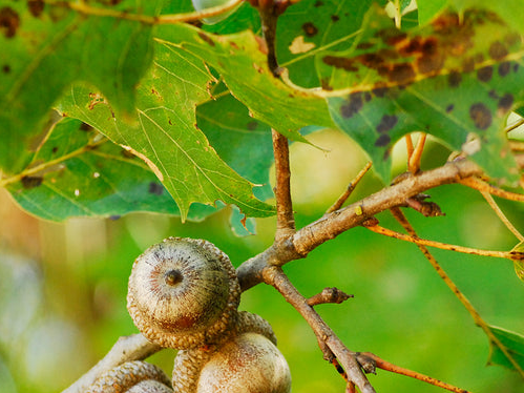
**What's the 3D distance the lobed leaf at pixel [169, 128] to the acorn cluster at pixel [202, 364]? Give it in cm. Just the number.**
4.8

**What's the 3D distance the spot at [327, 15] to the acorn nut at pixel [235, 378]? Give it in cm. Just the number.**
7.3

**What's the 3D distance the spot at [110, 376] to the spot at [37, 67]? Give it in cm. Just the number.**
8.3

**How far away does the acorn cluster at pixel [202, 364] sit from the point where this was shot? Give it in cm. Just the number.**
22.2

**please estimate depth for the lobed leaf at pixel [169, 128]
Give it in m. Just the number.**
0.204

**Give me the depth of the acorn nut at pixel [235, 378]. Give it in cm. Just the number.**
21.2

